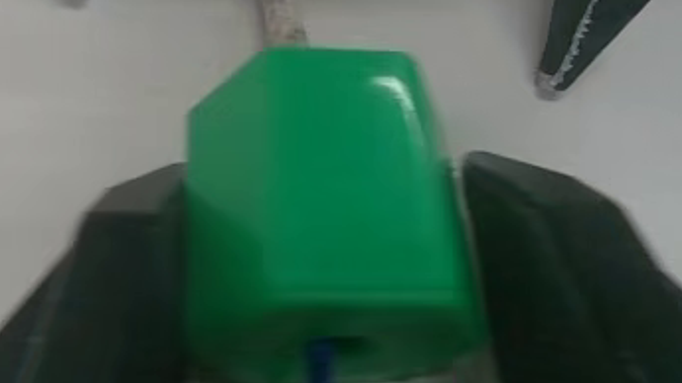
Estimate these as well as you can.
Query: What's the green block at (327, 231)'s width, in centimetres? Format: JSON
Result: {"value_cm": 2.9}
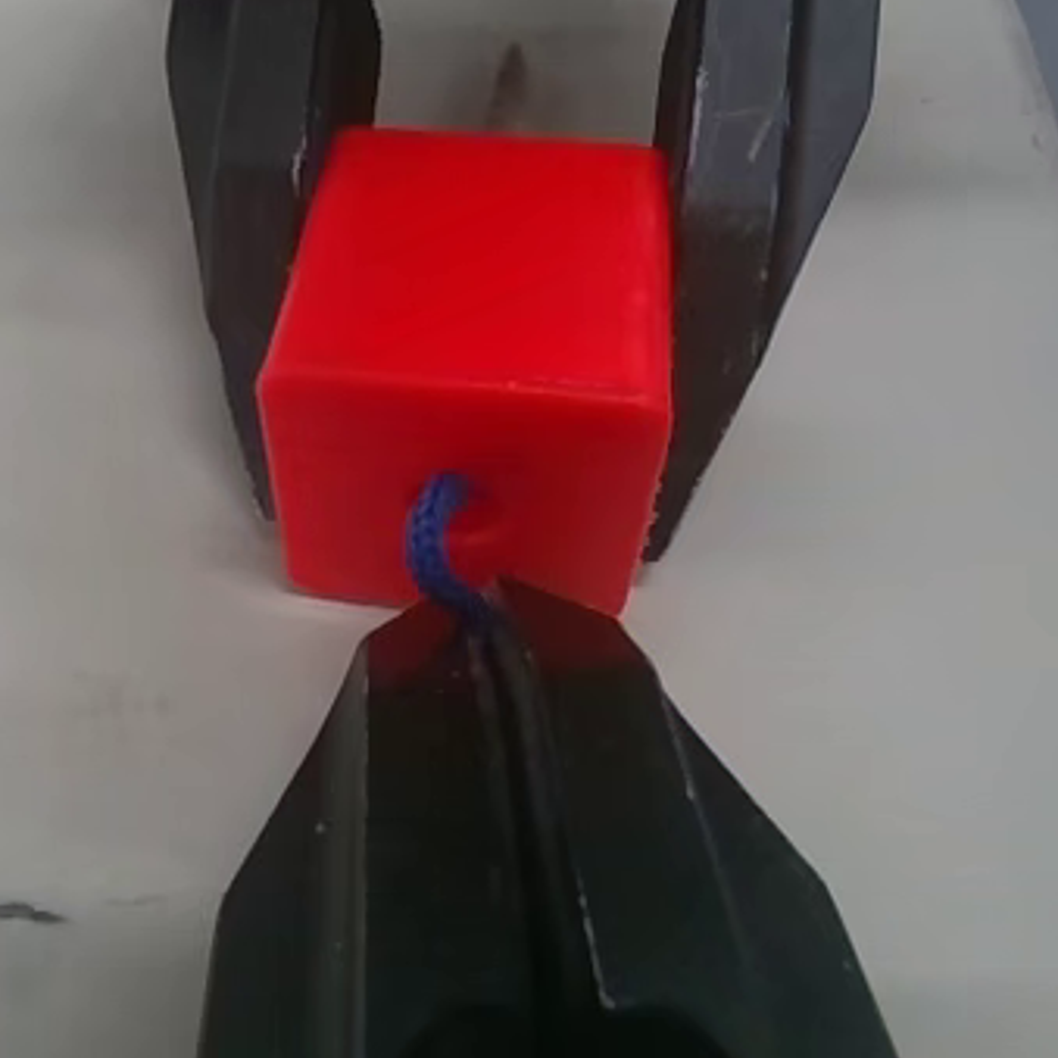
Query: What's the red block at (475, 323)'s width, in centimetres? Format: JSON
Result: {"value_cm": 3.0}
